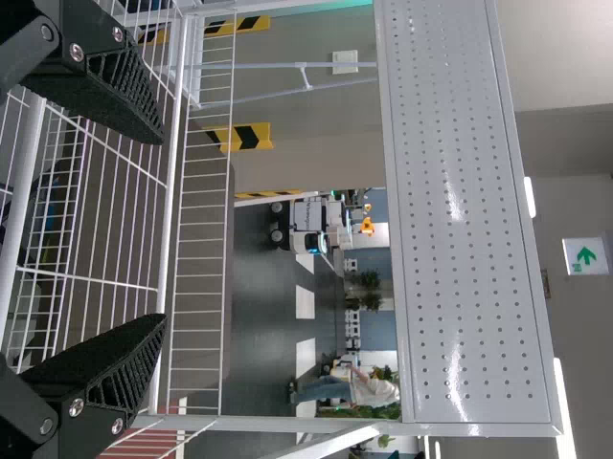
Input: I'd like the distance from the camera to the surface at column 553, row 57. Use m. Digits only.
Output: 1.61
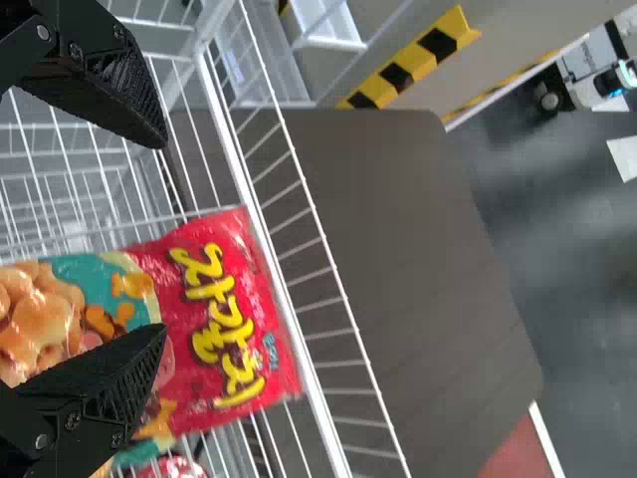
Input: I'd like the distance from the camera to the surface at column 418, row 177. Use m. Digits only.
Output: 0.91
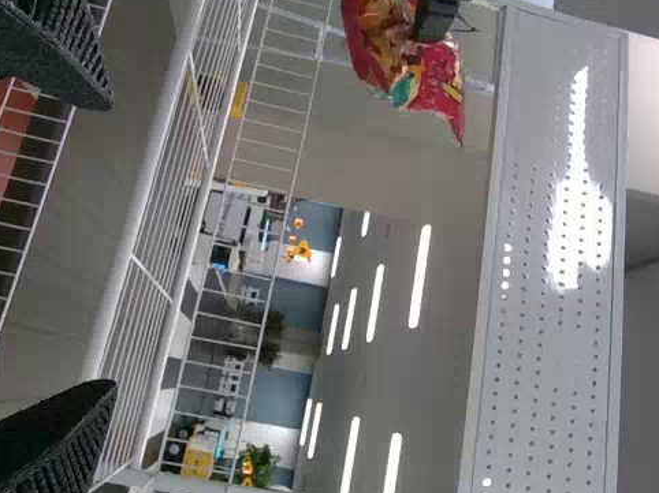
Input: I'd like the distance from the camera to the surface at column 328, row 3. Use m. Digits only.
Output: 1.91
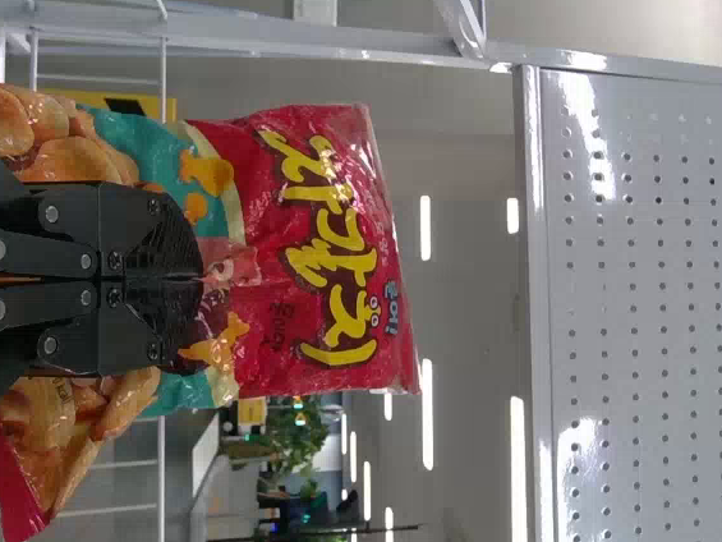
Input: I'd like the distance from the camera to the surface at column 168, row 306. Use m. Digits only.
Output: 0.17
